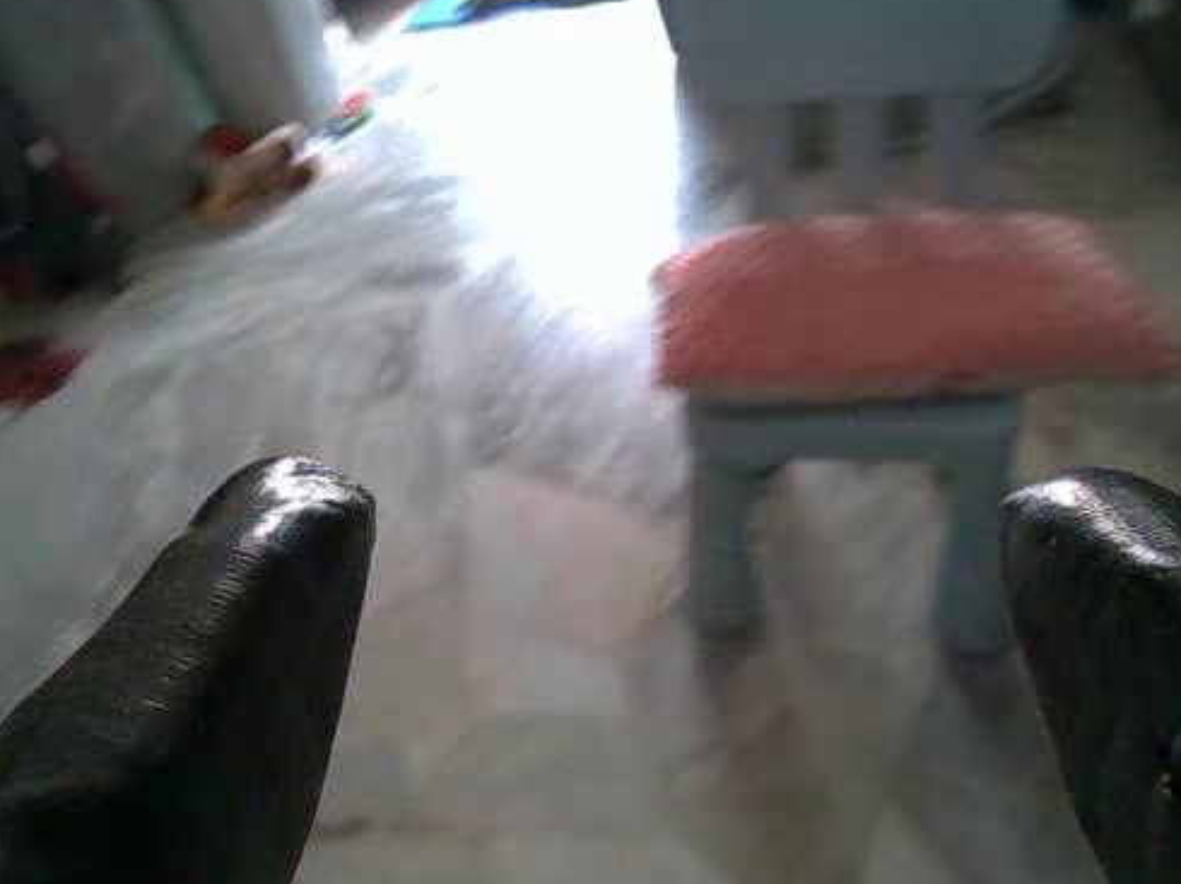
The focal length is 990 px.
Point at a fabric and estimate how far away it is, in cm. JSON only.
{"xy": [926, 302], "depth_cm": 84.3}
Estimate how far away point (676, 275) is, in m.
0.93
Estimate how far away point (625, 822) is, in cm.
90.3
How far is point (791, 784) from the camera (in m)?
0.91
